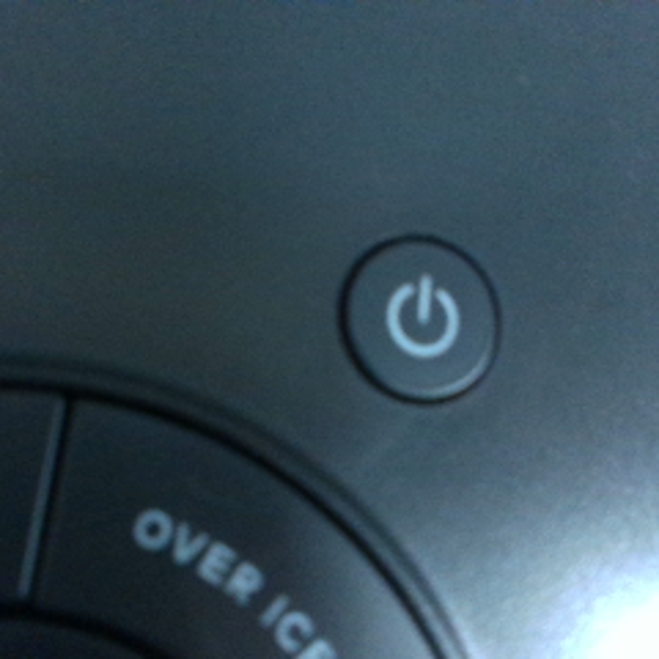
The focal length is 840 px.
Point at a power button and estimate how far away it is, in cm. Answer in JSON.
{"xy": [421, 319], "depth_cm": 6.1}
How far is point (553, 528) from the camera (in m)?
0.06
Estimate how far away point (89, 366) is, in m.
0.06
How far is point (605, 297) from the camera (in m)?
0.07
